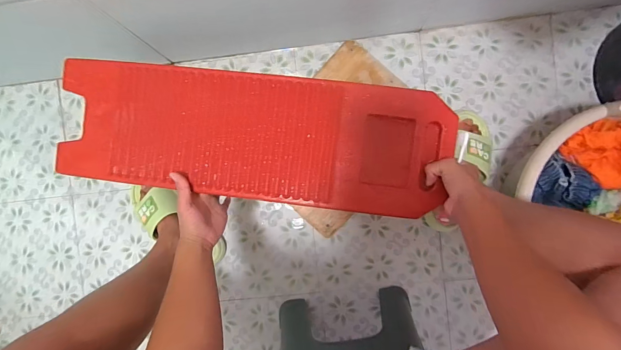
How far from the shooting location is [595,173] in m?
0.60

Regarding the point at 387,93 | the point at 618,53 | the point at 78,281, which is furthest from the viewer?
the point at 78,281

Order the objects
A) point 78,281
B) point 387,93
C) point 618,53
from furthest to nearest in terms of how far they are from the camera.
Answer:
point 78,281 > point 618,53 > point 387,93

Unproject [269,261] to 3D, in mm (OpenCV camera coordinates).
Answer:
(-102, 216, 760)

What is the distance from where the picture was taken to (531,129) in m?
0.75

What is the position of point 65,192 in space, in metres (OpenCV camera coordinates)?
(-0.626, 0.045, 0.778)

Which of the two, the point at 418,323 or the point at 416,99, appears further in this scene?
the point at 418,323

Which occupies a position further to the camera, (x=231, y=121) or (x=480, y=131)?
(x=480, y=131)

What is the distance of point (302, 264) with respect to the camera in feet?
2.49

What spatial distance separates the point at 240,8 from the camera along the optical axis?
2.448 feet

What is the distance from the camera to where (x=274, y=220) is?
2.443 ft

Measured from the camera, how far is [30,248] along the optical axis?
0.79 metres

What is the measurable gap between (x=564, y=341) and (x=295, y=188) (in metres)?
0.34

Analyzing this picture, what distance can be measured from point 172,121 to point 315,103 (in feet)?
0.76

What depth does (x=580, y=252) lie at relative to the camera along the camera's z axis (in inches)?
14.52

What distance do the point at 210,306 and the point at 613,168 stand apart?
75.1 cm

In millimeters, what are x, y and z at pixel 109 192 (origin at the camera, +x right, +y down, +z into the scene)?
(-509, 46, 771)

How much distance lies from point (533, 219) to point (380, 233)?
34.7cm

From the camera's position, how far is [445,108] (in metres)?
0.47

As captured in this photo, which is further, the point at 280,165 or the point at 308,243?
the point at 308,243

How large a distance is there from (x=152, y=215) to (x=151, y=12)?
44.1 centimetres

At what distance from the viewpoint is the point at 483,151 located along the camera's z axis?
65.7 cm

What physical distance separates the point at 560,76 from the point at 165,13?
93.2 centimetres
